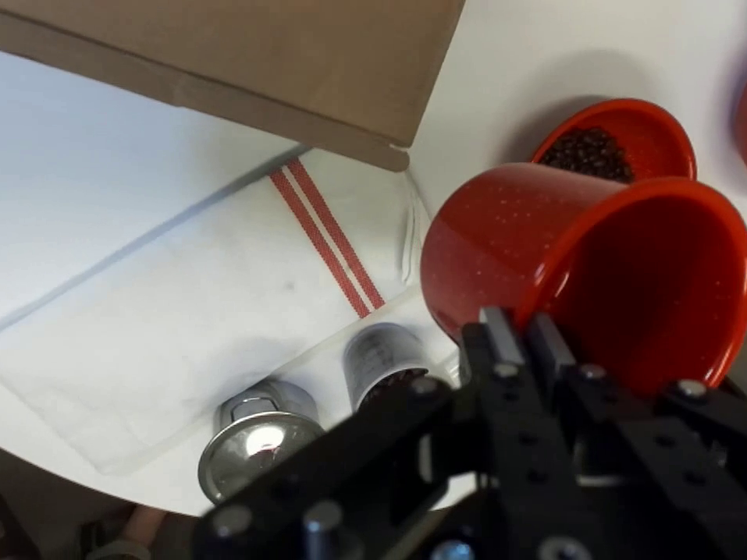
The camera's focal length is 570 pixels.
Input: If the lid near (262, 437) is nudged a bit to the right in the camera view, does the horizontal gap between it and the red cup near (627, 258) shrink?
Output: Yes
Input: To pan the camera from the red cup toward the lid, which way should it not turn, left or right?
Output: Right
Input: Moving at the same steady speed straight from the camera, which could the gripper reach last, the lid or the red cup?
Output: The lid
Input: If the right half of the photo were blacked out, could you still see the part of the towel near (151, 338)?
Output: Yes
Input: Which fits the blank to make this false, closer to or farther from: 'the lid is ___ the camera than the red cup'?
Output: Closer to
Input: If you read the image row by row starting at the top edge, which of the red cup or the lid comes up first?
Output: The red cup
